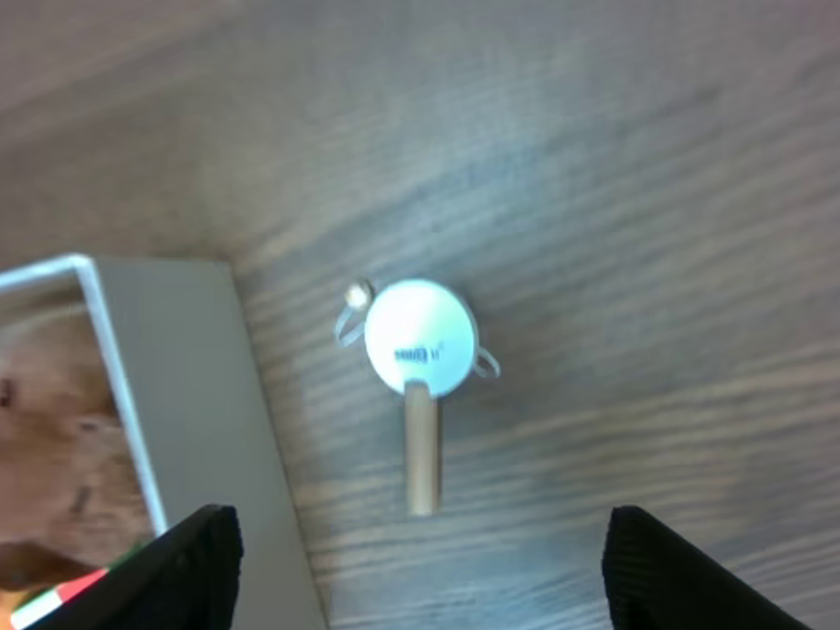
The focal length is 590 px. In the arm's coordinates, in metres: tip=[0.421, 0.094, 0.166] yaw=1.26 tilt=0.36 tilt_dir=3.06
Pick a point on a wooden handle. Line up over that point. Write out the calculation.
Wooden handle: pixel (423, 429)
Going straight down, the gripper lands at: (444, 377)
Error right in the picture ≈ -0.008 m
Error up in the picture ≈ -0.024 m
Picture right, in the arm's axes = (cos(yaw), sin(yaw)) = (cos(1.26), sin(1.26)) = (0.306, 0.952)
Picture up, in the arm's axes = (-sin(yaw), cos(yaw)) = (-0.952, 0.306)
Move = error right × picture right + error up × picture up = -0.008 × (0.306, 0.952) + (-0.024) × (-0.952, 0.306) = (0.020, -0.015) m
Target = tip + move = (0.421, 0.094) + (0.020, -0.015) = (0.441, 0.079) m
Length of the move = √(0.020² + (-0.015)²) = 0.025 m
Lined up before moving (within 0.02 m)? 0.025 ≥ 0.02, so no
